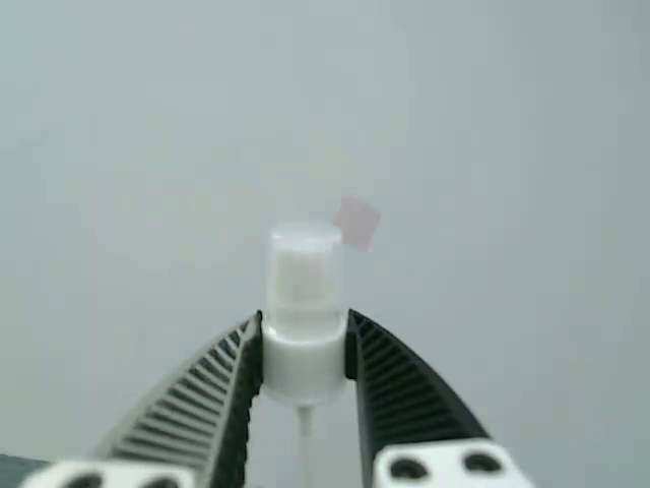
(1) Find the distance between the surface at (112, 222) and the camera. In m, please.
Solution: Approximately 0.494 meters
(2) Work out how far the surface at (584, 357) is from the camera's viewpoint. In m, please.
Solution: Approximately 0.592 meters
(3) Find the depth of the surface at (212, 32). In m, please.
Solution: Approximately 0.484 meters
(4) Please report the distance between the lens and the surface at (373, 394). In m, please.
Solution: Approximately 0.096 meters
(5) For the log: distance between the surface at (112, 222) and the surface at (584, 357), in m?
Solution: Approximately 0.596 meters
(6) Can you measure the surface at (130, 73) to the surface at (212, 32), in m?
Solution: Approximately 0.096 meters
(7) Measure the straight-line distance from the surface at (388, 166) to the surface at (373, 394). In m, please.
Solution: Approximately 0.460 meters
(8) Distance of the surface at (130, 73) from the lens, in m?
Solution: Approximately 0.475 meters
